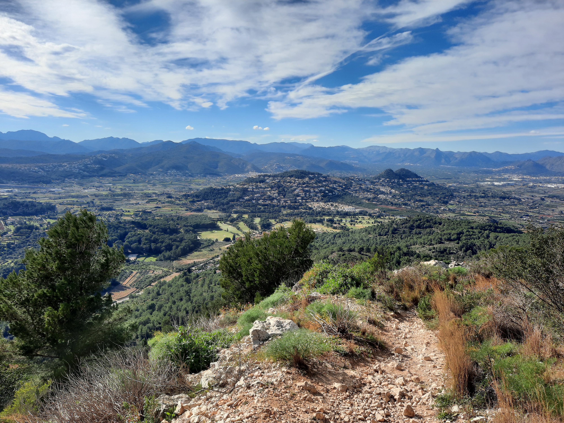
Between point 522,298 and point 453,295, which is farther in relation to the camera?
point 453,295

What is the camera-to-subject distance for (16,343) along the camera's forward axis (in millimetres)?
8062

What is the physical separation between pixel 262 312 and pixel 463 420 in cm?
481

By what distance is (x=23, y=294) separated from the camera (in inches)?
323

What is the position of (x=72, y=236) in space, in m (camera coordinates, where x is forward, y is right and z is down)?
(9.17, -7.93, 0.95)

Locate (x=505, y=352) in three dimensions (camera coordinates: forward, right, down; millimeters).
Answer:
(3465, 3189, 2018)

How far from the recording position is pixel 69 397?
3.33 m

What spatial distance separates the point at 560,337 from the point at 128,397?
6.28 m

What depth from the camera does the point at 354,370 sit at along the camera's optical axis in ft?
12.8

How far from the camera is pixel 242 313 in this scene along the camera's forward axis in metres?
7.98

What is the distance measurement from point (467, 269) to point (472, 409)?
902cm

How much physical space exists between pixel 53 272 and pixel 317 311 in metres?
9.52

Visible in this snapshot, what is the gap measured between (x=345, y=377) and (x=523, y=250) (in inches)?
198

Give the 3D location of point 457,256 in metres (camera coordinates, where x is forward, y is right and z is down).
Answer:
(36.75, 26.58, 6.87)

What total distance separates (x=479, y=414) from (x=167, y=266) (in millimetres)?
66737

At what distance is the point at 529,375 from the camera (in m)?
2.79

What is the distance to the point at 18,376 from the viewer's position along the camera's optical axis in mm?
8211

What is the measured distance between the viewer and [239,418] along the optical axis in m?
2.87

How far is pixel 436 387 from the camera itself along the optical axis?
337 cm

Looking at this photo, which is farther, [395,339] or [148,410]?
[395,339]

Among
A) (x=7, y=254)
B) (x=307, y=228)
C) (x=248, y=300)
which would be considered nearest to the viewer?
(x=248, y=300)

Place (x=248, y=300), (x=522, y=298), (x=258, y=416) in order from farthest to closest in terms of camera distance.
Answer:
(x=248, y=300) → (x=522, y=298) → (x=258, y=416)

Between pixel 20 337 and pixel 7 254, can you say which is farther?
pixel 7 254
